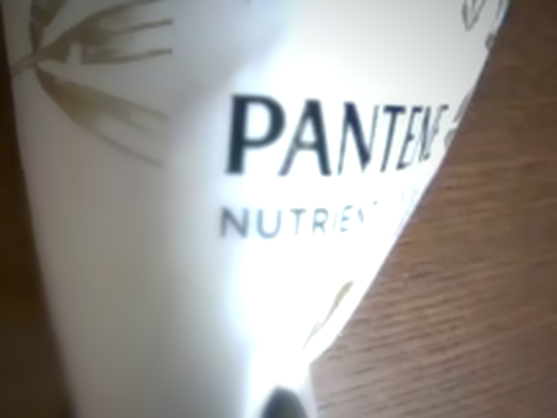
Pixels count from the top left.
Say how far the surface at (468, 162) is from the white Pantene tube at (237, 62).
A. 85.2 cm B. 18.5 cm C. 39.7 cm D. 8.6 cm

D. 8.6 cm

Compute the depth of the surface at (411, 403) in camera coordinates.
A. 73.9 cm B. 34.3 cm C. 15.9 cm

C. 15.9 cm

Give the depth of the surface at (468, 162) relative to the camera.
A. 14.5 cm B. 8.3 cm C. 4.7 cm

A. 14.5 cm

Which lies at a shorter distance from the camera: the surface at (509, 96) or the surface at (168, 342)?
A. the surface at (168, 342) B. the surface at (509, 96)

A. the surface at (168, 342)

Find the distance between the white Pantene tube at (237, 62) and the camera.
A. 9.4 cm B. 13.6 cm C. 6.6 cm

C. 6.6 cm

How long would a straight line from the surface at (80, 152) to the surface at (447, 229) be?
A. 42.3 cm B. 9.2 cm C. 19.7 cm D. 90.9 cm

B. 9.2 cm

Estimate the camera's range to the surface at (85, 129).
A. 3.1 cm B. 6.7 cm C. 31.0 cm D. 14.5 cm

B. 6.7 cm

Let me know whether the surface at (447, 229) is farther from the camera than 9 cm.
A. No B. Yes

B. Yes

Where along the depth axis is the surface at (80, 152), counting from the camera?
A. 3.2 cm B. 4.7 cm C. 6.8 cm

C. 6.8 cm

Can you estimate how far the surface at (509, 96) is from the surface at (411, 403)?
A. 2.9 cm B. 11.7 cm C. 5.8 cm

C. 5.8 cm

